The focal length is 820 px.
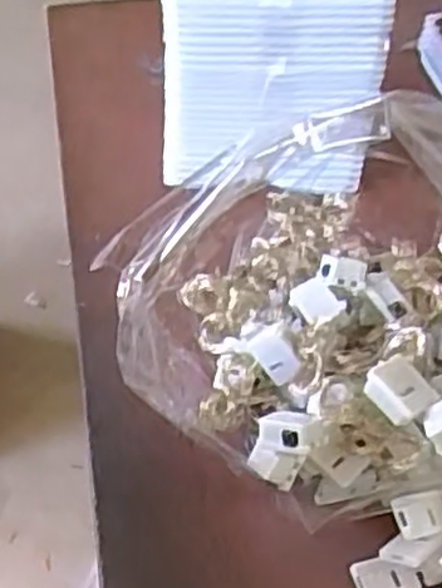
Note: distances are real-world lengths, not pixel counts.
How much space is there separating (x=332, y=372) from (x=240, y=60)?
236mm

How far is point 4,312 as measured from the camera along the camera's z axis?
158.1 cm

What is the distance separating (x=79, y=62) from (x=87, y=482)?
2.310 ft

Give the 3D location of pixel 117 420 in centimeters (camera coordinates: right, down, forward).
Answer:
(-5.4, 6.7, 42.5)

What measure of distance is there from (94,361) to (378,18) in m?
0.253

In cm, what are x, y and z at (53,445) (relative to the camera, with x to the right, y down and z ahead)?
(-27.1, 24.4, 129.3)

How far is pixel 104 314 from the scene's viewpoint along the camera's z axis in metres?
0.476

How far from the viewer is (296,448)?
353 mm

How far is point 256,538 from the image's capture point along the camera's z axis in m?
0.376

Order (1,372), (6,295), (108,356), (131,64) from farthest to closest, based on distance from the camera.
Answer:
(6,295)
(1,372)
(131,64)
(108,356)

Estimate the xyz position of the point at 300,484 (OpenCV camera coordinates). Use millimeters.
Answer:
(39, 91, 388)

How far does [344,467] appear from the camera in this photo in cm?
36.7

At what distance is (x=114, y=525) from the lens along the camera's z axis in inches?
14.94

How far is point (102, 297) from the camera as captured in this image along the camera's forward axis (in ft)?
1.587

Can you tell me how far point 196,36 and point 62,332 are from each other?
101.2 cm

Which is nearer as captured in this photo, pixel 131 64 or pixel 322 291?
pixel 322 291

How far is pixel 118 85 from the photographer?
67.8 centimetres

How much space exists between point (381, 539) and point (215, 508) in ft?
0.261

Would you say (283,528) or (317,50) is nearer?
(283,528)

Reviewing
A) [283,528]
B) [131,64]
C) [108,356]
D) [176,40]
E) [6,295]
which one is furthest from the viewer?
[6,295]

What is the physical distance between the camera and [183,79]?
53.1 cm

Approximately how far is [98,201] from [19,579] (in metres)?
0.743
